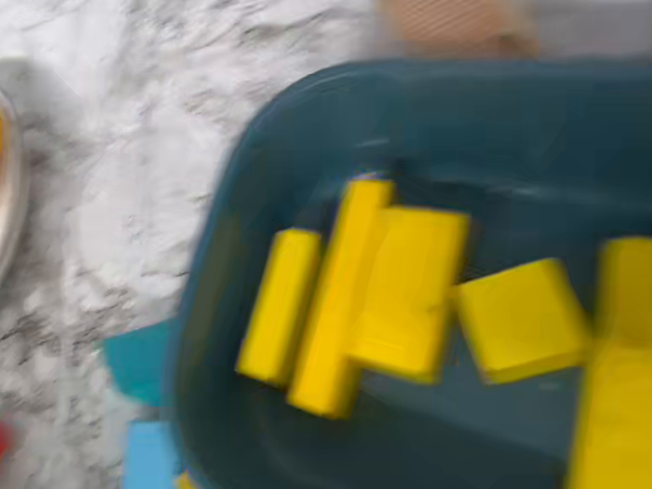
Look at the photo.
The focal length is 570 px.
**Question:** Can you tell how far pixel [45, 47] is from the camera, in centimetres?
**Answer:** 39.7 centimeters

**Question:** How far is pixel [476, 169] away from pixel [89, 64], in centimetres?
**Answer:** 26.0 centimeters

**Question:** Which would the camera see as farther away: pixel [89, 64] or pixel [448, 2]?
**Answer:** Pixel [89, 64]

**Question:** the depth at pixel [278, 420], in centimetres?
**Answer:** 26.0 centimeters

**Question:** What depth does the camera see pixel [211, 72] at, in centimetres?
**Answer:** 34.3 centimeters

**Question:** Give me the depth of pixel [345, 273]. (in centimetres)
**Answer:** 24.5 centimeters

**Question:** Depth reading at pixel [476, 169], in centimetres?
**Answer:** 27.0 centimeters

